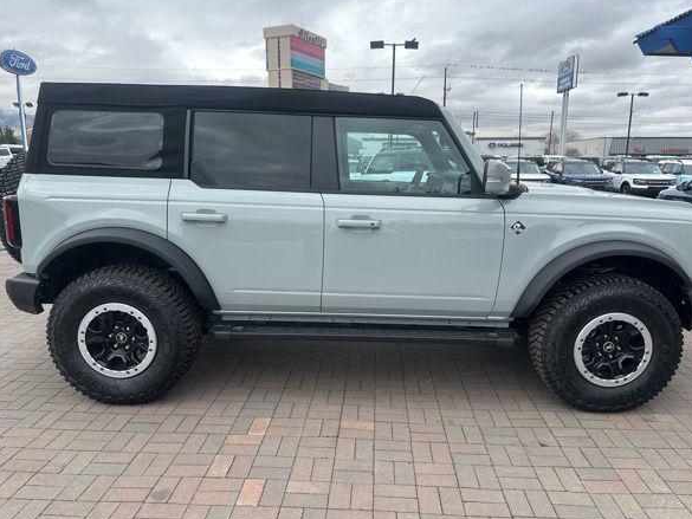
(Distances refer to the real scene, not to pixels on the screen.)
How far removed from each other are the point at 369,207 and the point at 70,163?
1.92 meters

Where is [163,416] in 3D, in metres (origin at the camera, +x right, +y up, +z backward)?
(-1.15, -1.00, -3.49)

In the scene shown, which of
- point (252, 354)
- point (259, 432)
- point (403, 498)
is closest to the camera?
point (403, 498)

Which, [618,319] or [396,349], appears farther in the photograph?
[396,349]

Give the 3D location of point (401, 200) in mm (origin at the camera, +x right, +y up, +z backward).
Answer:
(348, 370, -3410)

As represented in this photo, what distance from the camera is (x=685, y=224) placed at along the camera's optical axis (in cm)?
341

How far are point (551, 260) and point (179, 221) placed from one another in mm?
2343

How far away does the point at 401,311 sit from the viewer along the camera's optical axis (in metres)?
3.53

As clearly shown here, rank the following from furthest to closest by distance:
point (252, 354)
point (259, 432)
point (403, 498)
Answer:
point (252, 354), point (259, 432), point (403, 498)

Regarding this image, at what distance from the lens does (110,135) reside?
3.52m

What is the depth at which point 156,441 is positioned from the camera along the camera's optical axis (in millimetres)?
3193

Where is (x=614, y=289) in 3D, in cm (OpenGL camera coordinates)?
(168, -19, -339)

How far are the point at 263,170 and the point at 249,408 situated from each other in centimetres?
155

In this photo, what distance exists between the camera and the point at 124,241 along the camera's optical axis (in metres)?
3.38

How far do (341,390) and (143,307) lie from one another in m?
1.45

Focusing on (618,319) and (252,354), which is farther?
(252,354)

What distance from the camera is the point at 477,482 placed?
9.15 ft

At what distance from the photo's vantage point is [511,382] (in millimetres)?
4064

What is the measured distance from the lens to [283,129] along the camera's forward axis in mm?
3528

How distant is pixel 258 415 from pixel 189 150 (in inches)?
68.8

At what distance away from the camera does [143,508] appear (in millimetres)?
2591

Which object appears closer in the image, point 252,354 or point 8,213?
point 8,213

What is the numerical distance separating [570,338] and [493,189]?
3.52 ft
